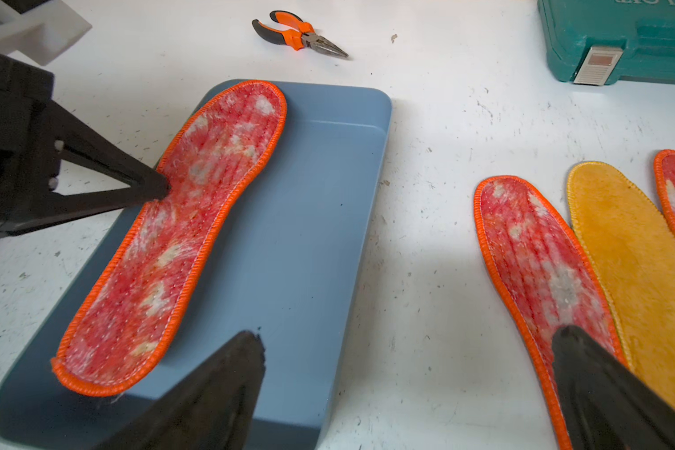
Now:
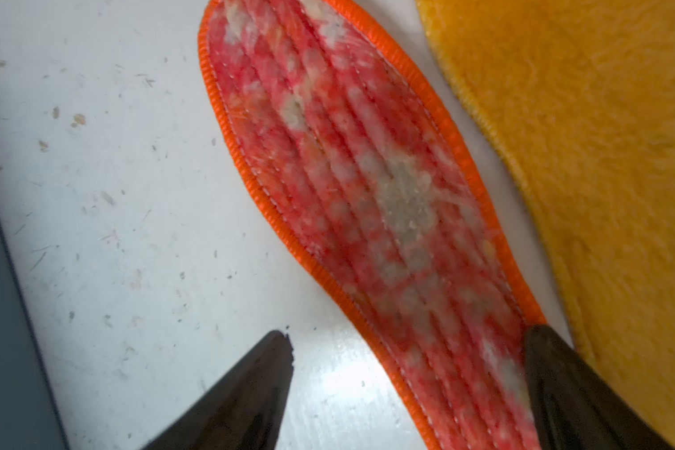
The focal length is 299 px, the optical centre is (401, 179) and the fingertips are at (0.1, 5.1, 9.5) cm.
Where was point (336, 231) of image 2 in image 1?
[526, 289]
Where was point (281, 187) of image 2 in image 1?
[503, 259]
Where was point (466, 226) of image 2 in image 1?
[594, 310]
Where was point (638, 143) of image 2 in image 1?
[661, 305]
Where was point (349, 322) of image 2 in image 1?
[521, 339]
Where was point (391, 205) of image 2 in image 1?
[557, 288]
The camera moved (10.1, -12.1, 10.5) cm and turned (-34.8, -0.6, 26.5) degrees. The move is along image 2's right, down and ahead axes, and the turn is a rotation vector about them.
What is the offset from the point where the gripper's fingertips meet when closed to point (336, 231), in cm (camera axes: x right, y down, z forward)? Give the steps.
Same point in image 1: (526, 289)
Lens distortion: small
Corrected for the turn = (526, 289) rotated by (34.8, 0.6, -26.5) degrees = (527, 36)
Disparity in y = 36 - 231 = -195 px
Pixels from centre = 36 - 179 = -143 px
Depth = (focal length · move down - pixels from centre · move ahead) / disparity = (299 · (-12.1) - (-143) · 10.5) / (-195) = (-3617.9 - (-1501.5)) / (-195) = -2116.4 / (-195) = 10.9 cm
Right of the camera = (x - centre x) · depth / focal length = (336 - 401) · 10.9 / 299 = -2.4 cm
Down from the camera = (y - centre y) · depth / focal length = (231 - 179) · 10.9 / 299 = 1.9 cm
Offset = (right, down, depth) - fingertips = (-2.4, 1.9, 10.9) - (0.1, 5.1, 9.5) = (-2.5, -3.2, 1.4) cm
Between the fingers? no
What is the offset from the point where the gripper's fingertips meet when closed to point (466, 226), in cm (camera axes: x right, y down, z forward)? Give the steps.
Same point in image 1: (594, 310)
Lens distortion: small, but non-square pixels can throw off triangulation
Estimated depth ≈ 9.4 cm
Right of the camera = (x - centre x) · depth / focal length = (466 - 401) · 9.4 / 299 = 2.0 cm
Down from the camera = (y - centre y) · depth / focal length = (226 - 179) · 9.4 / 299 = 1.5 cm
Offset = (right, down, depth) - fingertips = (2.0, 1.5, 9.4) - (0.1, 5.1, 9.5) = (1.9, -3.6, -0.1) cm
Between the fingers? no
